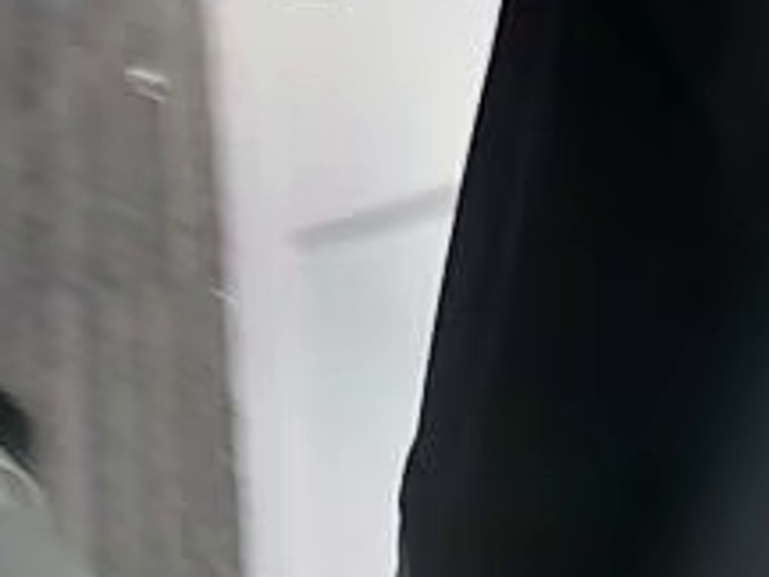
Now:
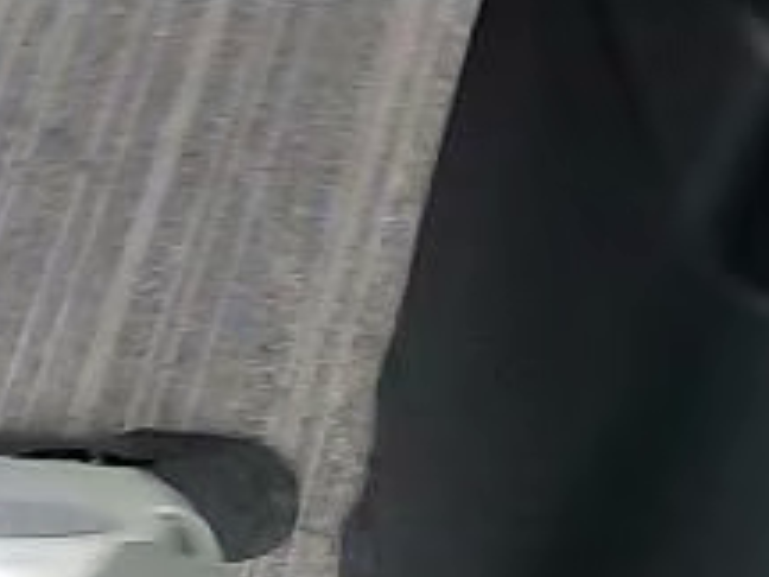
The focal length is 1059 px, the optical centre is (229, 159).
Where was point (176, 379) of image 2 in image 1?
out of view
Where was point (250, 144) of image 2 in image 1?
out of view
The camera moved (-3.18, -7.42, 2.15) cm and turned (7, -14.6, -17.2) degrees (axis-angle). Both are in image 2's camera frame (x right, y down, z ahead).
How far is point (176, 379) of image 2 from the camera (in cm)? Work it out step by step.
Match in image 1: out of view, so can't triangulate
Depth ≈ 59.6 cm
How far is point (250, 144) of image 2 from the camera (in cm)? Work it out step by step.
Match in image 1: out of view, so can't triangulate
Depth ≈ 62.8 cm
